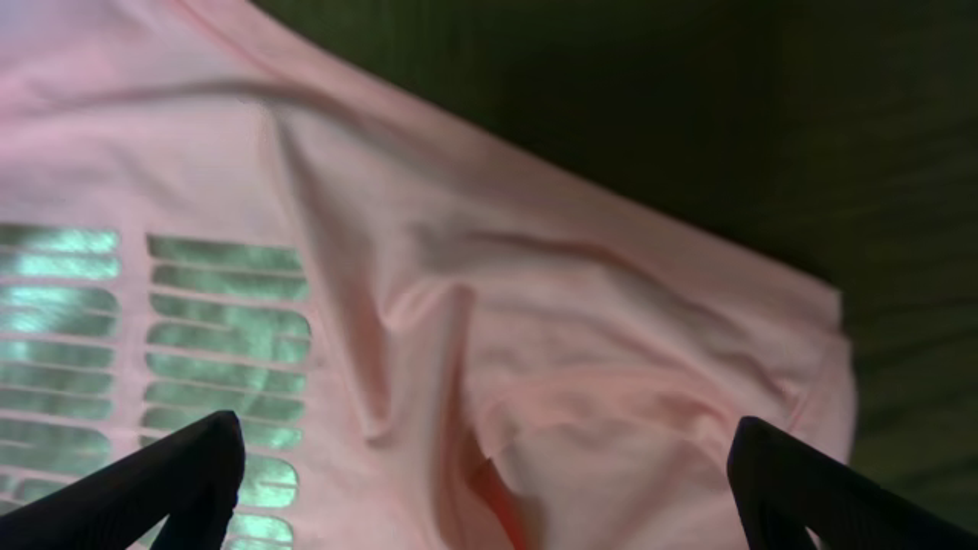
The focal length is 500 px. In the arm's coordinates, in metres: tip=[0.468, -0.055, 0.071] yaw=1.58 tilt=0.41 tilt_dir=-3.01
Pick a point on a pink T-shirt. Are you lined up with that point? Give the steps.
Pink T-shirt: pixel (491, 350)
Where the gripper would land: (496, 368)
Offset right in the picture ≈ -0.002 m
Offset up in the picture ≈ 0.006 m
Picture right, in the arm's axes = (cos(yaw), sin(yaw)) = (cos(1.58), sin(1.58)) = (-0.009, 1.000)
Picture up, in the arm's axes = (-sin(yaw), cos(yaw)) = (-1.000, -0.009)
Move = offset right * picture right + offset up * picture up = -0.002 * (-0.009, 1.000) + 0.006 * (-1.000, -0.009) = (-0.006, -0.002) m
Goal = tip + move = (0.468, -0.055) + (-0.006, -0.002) = (0.462, -0.057) m
Distance to move = sqrt((-0.006)^2 + (-0.002)^2) = 0.006 m
Lined up (within 0.02 m)? 0.006 < 0.02, so yes
